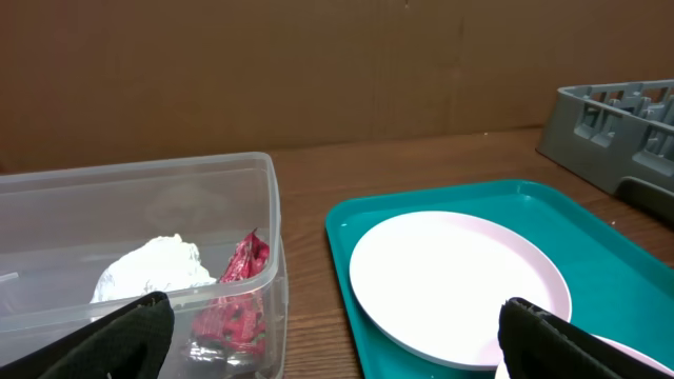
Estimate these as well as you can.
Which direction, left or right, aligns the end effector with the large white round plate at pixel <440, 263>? right
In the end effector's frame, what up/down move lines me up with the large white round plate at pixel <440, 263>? down 143 millimetres
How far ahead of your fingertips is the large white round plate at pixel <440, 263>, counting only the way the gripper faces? ~203 millimetres
